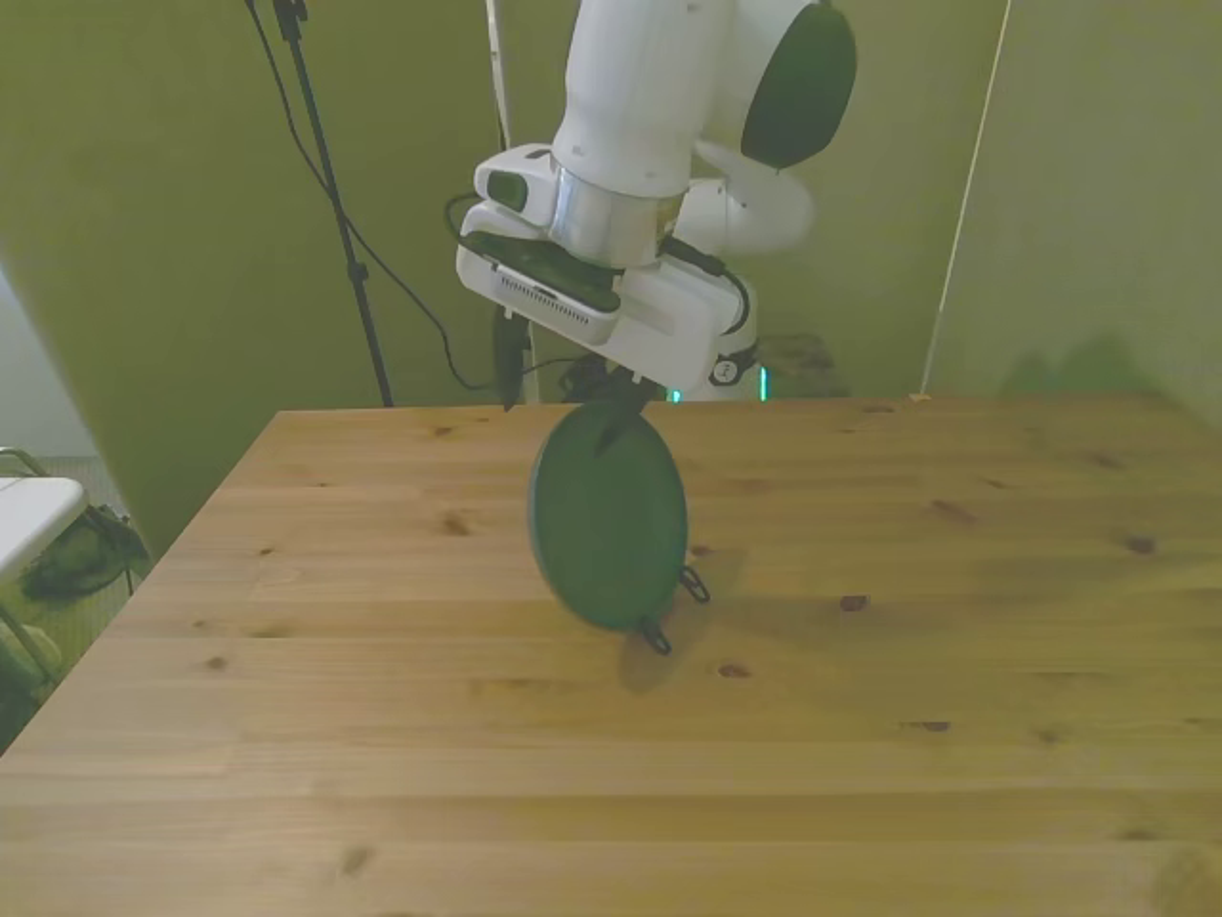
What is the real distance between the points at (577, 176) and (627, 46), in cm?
7.6
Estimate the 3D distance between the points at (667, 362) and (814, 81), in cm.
19.1
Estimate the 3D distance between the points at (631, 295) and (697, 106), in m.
0.124
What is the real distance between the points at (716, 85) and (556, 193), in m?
0.109
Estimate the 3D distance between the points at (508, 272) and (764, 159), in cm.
18.9
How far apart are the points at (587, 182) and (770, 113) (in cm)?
12.9
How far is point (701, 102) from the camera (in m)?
0.410
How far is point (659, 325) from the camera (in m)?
0.494
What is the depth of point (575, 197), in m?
0.440
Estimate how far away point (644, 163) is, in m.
0.424
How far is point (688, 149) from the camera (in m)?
0.437
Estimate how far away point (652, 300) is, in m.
0.484
